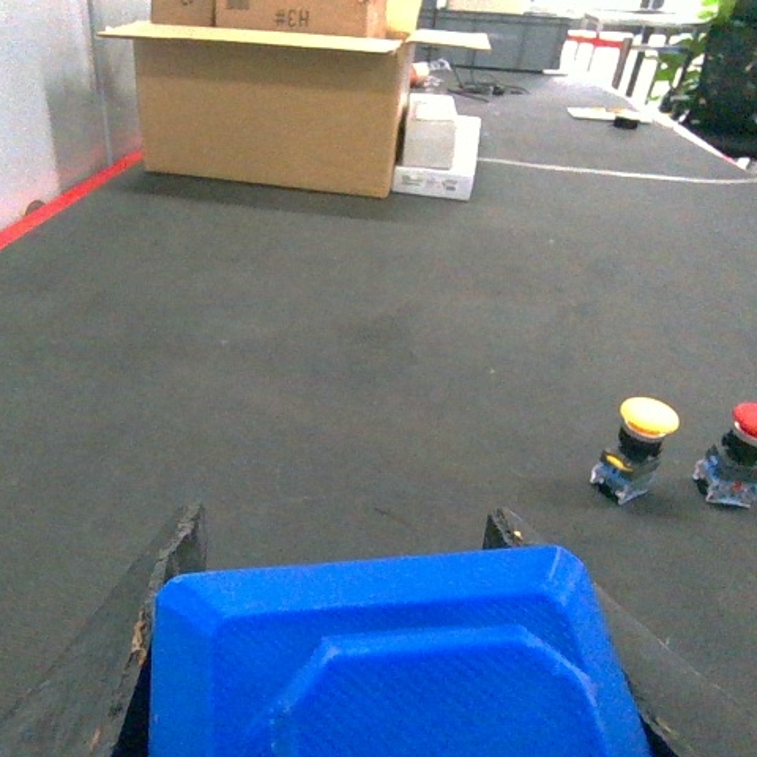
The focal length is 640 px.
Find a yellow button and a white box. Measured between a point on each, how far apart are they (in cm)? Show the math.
Yellow button: pixel (647, 417), depth: about 45.6 cm
White box: pixel (429, 182), depth: about 112.6 cm
Offset across the image: about 39.2 cm
Depth offset = 112.6 - 45.6 = 67.0 cm
Distance = sqrt(offset across the image^2 + depth offset^2) = sqrt(39.2^2 + 67.0^2) = 77.6 cm
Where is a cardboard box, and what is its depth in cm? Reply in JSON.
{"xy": [363, 22], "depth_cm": 99.1}
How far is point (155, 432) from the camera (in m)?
0.550
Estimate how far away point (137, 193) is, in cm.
108.8
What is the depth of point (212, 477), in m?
0.506
